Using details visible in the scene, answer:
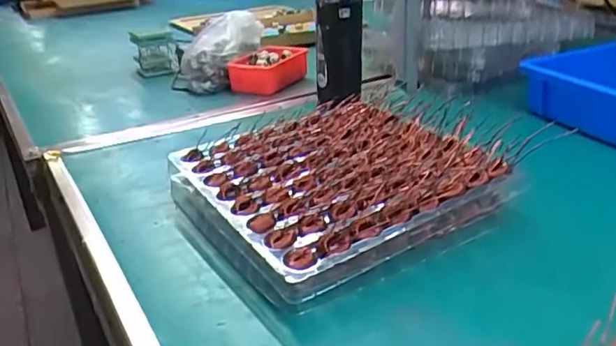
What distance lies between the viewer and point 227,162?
62.2cm

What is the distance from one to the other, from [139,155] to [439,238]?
17.71 inches

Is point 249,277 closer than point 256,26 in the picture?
Yes

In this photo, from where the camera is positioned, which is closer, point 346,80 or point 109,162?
point 109,162

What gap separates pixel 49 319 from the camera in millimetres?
1462

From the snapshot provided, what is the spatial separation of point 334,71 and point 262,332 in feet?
1.909

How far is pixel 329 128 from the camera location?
68.8 cm

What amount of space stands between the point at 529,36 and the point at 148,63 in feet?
2.651

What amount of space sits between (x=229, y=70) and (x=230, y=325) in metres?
0.684

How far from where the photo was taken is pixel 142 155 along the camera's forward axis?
0.784 m

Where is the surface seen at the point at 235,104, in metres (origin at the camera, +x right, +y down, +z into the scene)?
(-0.129, -0.120, 0.981)

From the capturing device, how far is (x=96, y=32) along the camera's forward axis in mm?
1414

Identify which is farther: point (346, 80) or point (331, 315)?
point (346, 80)

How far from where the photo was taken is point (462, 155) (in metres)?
0.584

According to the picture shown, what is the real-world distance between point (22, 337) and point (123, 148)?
90.1 centimetres

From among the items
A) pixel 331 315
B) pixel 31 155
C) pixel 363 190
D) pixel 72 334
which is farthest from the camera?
pixel 72 334

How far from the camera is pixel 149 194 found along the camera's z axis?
686mm

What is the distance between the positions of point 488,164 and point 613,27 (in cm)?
106.3

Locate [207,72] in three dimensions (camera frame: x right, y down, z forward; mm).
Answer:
(-192, -192, 1059)

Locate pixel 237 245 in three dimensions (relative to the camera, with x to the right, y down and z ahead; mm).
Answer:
(-65, 68, 516)

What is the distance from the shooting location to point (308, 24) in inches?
68.87

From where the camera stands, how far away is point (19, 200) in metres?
1.866

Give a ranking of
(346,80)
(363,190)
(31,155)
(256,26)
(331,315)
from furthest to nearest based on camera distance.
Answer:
(256,26), (346,80), (31,155), (363,190), (331,315)
